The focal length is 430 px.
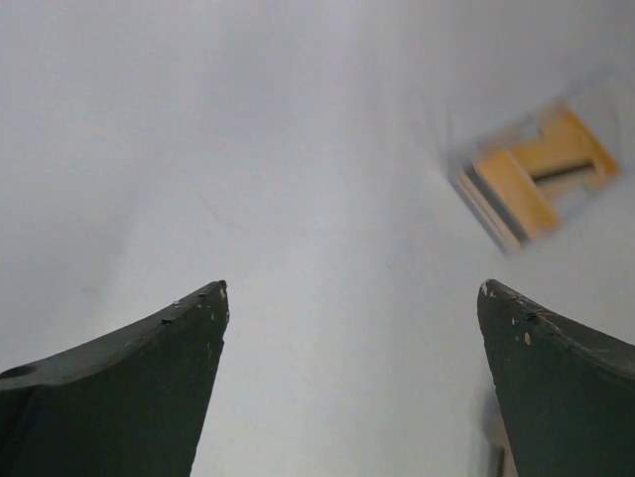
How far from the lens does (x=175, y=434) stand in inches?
4.34

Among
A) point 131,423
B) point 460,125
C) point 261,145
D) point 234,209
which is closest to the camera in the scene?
point 131,423

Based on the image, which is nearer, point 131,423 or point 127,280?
point 131,423

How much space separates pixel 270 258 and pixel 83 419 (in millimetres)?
270

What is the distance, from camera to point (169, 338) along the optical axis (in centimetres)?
10.6

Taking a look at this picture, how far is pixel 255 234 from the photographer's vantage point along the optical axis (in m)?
0.35

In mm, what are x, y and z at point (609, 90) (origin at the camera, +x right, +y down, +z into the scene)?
(336, -170, 458)

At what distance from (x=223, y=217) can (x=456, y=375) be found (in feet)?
0.74

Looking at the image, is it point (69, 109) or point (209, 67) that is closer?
point (69, 109)

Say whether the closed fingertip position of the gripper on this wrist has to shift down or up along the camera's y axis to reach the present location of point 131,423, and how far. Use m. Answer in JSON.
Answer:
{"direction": "down", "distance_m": 0.018}

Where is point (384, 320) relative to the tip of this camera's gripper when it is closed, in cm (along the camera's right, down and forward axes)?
(4.2, 4.6, 18.9)

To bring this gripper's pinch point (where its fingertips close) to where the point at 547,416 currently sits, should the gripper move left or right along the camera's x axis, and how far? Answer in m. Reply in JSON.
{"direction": "right", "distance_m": 0.040}

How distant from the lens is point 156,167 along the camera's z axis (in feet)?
1.18

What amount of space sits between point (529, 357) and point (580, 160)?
0.40 m

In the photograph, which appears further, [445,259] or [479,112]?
[479,112]

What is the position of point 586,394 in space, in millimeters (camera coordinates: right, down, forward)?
(51, 29, 75)

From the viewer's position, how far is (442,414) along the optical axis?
318 millimetres

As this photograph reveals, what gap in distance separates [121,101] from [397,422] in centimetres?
34.5

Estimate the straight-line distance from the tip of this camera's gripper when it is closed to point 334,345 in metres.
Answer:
0.19

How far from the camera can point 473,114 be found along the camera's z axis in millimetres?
421

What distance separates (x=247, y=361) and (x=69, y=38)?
321mm

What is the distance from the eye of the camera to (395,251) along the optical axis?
1.179 ft

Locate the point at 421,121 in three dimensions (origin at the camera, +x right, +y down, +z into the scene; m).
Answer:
(0.102, -0.114, 0.409)

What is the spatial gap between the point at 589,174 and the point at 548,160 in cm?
4.8

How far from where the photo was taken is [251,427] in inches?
11.88

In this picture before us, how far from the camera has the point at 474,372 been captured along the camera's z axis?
0.33 metres

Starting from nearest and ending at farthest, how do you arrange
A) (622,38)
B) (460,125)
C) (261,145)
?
(261,145), (460,125), (622,38)
